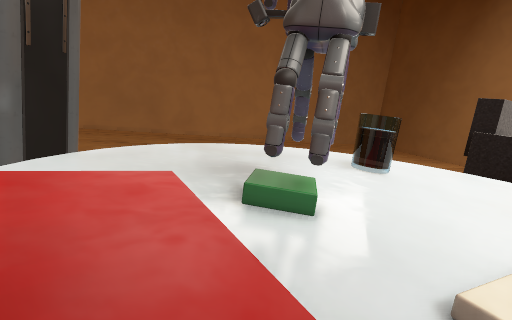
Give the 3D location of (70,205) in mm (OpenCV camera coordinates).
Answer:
(-101, 25, 167)

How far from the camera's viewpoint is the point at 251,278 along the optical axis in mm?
121

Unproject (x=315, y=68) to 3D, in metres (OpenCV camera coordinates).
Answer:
(1.035, -1.592, 5.334)

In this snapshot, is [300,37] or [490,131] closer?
[300,37]

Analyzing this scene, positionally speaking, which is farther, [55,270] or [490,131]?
[490,131]

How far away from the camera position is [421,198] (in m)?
0.405

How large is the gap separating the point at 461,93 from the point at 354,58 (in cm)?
186.0

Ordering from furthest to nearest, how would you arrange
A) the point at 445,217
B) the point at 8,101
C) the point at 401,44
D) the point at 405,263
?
the point at 401,44 → the point at 8,101 → the point at 445,217 → the point at 405,263

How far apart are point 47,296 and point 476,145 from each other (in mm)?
2407

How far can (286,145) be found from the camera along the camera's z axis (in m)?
4.730

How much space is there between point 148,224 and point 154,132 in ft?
14.270

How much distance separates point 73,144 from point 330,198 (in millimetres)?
786

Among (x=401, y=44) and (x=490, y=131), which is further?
(x=401, y=44)

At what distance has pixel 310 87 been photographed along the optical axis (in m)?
0.425

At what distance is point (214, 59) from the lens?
4.441 m

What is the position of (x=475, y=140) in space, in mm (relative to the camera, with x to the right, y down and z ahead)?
(1423, -126, 1987)

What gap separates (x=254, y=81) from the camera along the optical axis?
15.839ft

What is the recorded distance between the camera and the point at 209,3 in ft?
13.874

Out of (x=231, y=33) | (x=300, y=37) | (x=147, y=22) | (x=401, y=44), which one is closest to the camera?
(x=300, y=37)

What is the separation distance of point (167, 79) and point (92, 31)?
1.010 metres

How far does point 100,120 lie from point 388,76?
5.348 metres

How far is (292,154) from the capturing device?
24.74 inches

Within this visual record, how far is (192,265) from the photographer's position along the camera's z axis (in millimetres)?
125
